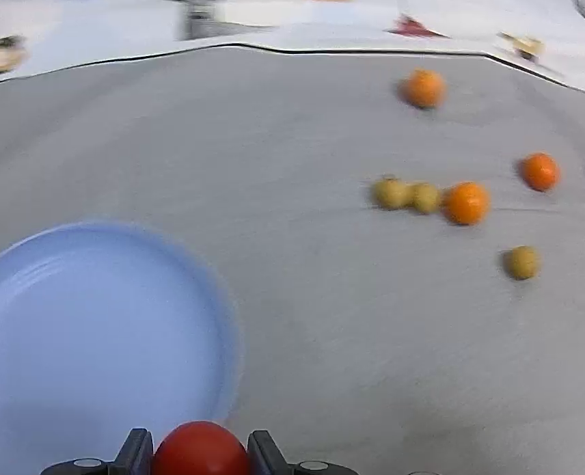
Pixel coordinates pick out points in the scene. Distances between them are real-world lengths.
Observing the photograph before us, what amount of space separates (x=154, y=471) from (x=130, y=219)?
0.290 m

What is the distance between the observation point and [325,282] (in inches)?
14.63

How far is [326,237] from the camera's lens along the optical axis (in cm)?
39.6

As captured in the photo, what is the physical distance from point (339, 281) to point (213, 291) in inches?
3.89

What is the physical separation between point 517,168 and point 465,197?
115 millimetres

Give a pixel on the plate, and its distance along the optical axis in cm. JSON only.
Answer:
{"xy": [80, 279], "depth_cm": 33.2}

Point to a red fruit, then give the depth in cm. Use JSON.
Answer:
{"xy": [200, 469], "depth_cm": 11.7}

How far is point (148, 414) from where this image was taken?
0.288 metres

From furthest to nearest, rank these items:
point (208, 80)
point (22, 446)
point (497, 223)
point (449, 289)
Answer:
point (208, 80) > point (497, 223) > point (449, 289) > point (22, 446)

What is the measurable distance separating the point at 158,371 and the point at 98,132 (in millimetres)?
240

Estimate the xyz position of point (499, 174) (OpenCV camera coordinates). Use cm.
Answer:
(20.4, -6.7, 47.1)

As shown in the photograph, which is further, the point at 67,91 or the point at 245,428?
the point at 67,91

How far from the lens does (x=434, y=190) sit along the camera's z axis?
42.1 cm

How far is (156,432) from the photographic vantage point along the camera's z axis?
0.924ft

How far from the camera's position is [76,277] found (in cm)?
33.2

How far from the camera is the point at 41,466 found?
25.6cm

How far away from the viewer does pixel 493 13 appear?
615mm

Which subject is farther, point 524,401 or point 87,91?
point 87,91

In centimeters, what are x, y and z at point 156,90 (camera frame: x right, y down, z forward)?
(-12.7, -14.6, 46.9)
